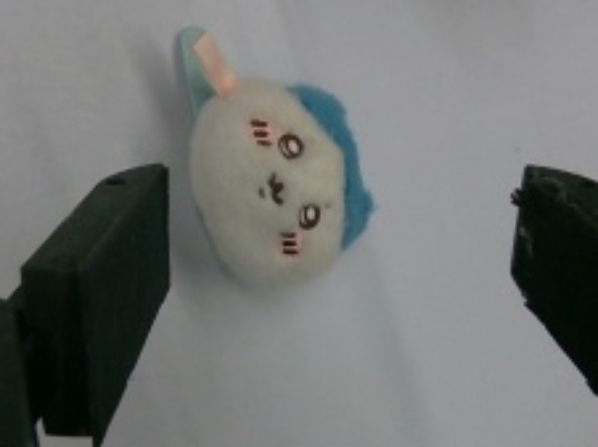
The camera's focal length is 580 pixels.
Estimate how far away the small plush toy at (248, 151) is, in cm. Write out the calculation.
Real span ~ 4.9 cm
Edges: (191, 169), (346, 123)
Span in the image = sqrt((346 - 191)**2 + (169 - 123)**2) = 162 px
Distance = focal length * real span / span in the image = 580 * 4.9 / 162 = 17.5 cm
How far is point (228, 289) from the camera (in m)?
0.189
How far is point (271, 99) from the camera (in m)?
0.167
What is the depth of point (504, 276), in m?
0.264
